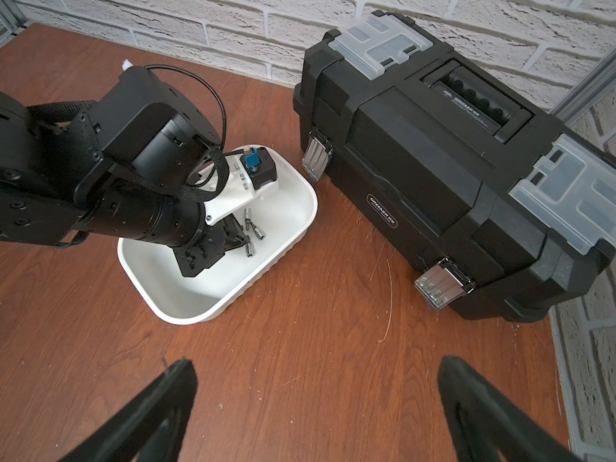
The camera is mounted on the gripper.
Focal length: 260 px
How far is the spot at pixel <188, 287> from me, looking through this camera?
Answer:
about 14.6 inches
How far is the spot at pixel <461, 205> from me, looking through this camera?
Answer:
about 10.2 inches
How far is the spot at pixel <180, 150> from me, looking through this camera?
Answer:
about 7.7 inches
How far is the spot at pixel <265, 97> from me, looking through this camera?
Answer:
about 21.5 inches
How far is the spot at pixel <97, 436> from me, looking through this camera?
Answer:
about 2.5 inches
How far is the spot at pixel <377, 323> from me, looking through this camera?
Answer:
about 14.4 inches
